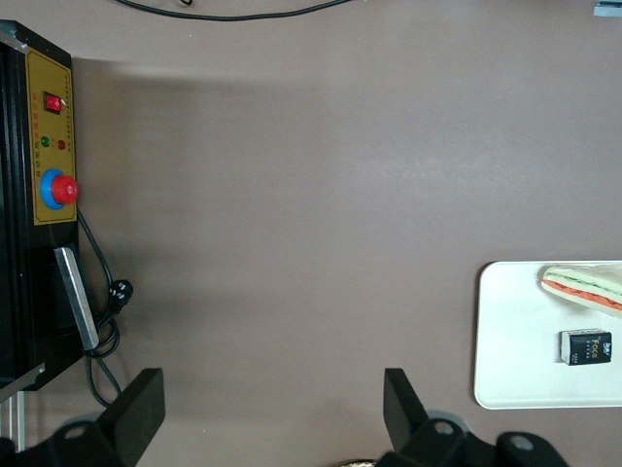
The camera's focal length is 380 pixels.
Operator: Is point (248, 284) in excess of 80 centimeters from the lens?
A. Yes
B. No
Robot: B.
